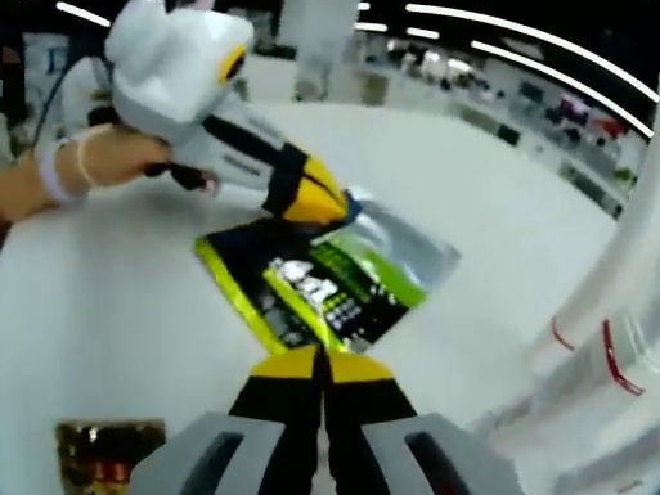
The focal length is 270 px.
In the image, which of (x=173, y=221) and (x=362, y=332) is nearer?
(x=362, y=332)

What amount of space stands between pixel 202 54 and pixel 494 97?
4.791 metres

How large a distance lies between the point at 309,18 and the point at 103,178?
175.10 inches

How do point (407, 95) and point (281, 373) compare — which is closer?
point (281, 373)

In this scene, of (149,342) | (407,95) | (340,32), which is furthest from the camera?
(340,32)

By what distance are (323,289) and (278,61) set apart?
2091 mm

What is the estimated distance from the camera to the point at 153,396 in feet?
0.307

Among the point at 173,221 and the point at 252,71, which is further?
the point at 252,71

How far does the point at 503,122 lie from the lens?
1987 mm

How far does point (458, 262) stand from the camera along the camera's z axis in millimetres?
204

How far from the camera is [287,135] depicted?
361 millimetres

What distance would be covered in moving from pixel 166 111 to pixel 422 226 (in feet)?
0.703

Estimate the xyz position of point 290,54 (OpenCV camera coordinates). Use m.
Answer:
(-0.623, -3.031, 3.494)

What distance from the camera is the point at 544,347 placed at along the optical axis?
0.120m

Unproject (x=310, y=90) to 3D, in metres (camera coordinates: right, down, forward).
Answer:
(-0.247, -2.037, 3.132)

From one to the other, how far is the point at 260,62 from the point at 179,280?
2.052 metres

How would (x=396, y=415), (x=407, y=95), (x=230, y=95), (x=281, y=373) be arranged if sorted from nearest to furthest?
(x=396, y=415), (x=281, y=373), (x=230, y=95), (x=407, y=95)

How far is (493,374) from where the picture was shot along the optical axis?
130 millimetres

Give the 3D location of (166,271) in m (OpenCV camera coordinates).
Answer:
(-0.103, 0.017, 0.150)

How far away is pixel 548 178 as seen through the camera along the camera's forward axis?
21.32 inches

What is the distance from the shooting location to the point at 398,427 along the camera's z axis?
0.060 m

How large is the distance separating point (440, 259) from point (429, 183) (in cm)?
14.5

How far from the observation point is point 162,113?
10.7 cm
